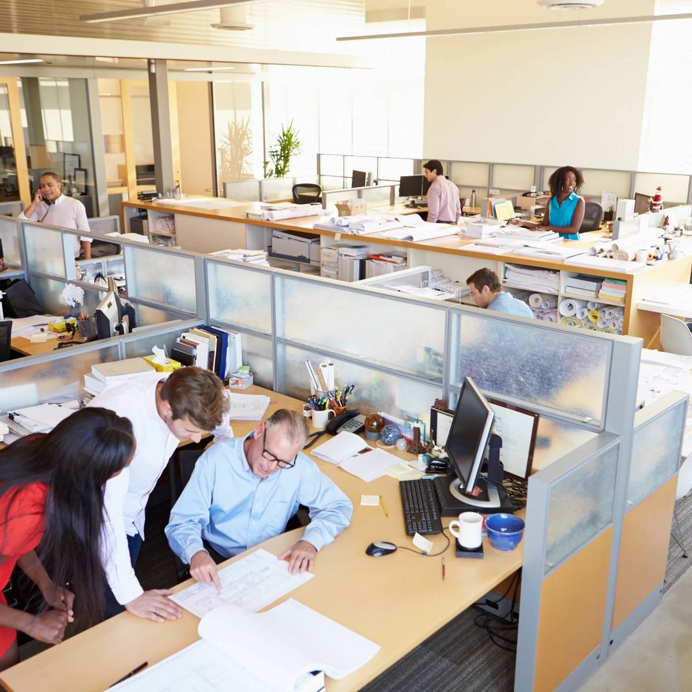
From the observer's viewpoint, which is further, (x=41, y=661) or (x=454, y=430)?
(x=454, y=430)

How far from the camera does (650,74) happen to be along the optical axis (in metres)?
9.07

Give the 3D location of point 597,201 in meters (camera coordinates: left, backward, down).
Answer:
(-3.20, -9.56, -1.84)

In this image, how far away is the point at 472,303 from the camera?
5.80 meters

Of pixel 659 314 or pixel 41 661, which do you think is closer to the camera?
pixel 41 661

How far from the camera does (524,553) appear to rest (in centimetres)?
229

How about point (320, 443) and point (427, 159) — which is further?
point (427, 159)

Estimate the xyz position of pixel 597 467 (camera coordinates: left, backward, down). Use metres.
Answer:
(-0.82, -2.46, 0.40)

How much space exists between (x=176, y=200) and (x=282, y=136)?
17.8ft

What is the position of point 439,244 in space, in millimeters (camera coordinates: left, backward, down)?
(-743, -6004, -808)

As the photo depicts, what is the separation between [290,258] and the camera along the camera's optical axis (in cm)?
701

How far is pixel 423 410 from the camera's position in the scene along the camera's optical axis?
3.15 meters

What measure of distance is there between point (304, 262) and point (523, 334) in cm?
434

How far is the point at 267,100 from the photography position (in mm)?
12852

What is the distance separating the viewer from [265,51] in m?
8.40

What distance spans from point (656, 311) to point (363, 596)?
3774 millimetres

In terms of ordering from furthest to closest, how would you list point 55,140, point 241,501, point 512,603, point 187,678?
point 55,140 > point 512,603 > point 241,501 > point 187,678

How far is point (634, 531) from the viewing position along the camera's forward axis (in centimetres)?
280

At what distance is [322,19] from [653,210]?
718cm

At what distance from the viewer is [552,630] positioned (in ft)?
7.99

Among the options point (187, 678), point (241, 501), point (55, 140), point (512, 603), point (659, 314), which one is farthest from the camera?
point (55, 140)

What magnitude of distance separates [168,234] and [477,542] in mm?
6301

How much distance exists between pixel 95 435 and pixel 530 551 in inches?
51.5
